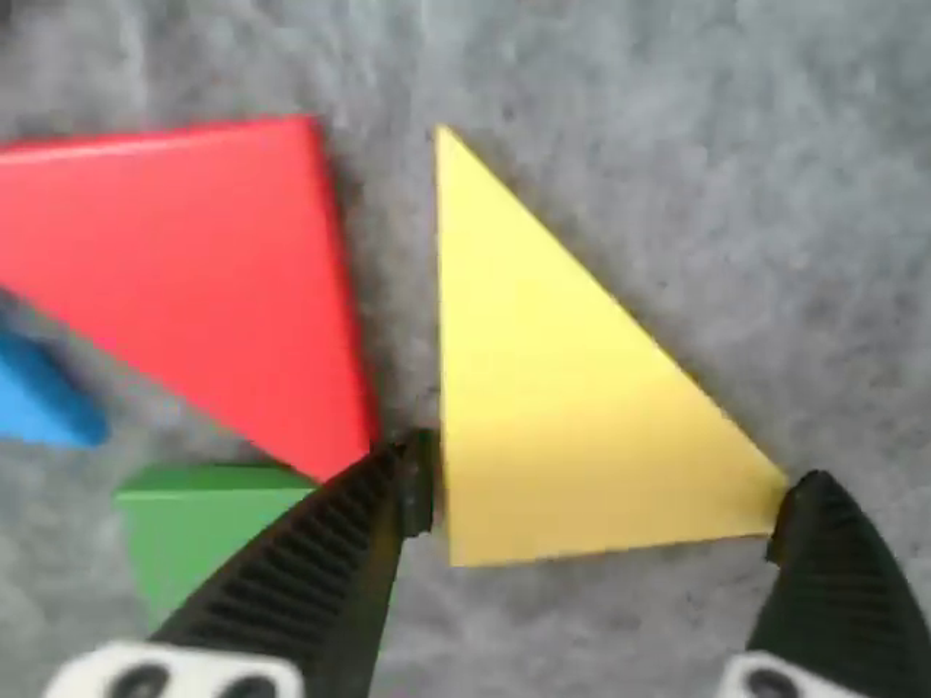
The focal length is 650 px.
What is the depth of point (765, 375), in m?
0.114
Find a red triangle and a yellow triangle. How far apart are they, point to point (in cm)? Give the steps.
Red triangle: at (204, 247), depth: about 9.4 cm
Yellow triangle: at (568, 393), depth: about 10.4 cm
Difference across the image: about 5.7 cm
Depth difference = 10.4 - 9.4 = 1.0 cm
Distance = sqrt(difference across the image^2 + depth difference^2) = sqrt(5.7^2 + 1.0^2) = 5.8 cm
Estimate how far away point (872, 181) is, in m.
0.100
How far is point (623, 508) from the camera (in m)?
0.112
